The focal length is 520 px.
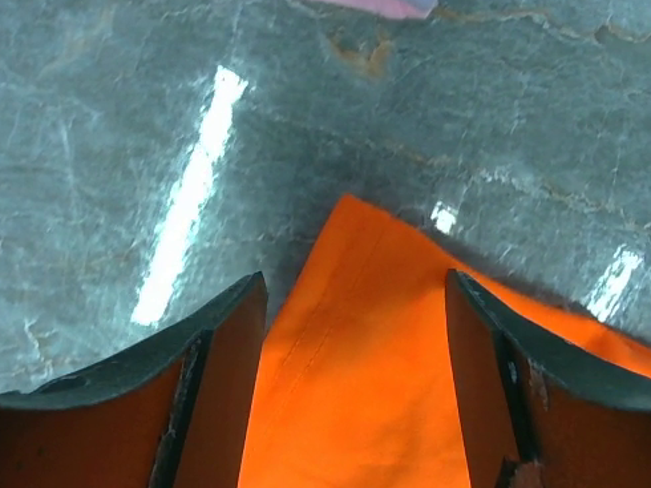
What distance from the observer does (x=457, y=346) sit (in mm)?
130

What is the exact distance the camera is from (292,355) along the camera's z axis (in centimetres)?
17.3

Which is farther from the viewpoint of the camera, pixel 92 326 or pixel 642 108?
pixel 92 326

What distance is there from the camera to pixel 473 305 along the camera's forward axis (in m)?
0.113

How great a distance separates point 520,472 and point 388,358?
0.092 m

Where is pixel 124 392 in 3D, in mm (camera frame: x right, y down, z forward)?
(-27, 20, 72)

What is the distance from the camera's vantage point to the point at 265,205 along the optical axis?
0.160 m

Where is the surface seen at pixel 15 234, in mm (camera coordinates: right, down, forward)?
(-95, -3, 164)

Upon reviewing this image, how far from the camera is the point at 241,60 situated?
0.146 metres

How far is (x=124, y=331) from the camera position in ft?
0.575

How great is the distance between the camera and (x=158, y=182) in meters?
0.158

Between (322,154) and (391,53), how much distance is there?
1.39 inches

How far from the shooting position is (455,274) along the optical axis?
0.451 ft

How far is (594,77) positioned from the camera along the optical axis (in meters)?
0.146

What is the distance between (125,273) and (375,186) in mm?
83

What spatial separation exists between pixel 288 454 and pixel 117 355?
10.6 cm

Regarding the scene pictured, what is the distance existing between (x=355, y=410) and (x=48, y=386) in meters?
0.117

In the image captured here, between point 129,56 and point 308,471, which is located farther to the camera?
point 308,471

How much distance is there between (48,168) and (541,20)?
150 millimetres

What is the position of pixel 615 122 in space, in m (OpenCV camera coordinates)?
(0.088, -0.037, 0.151)
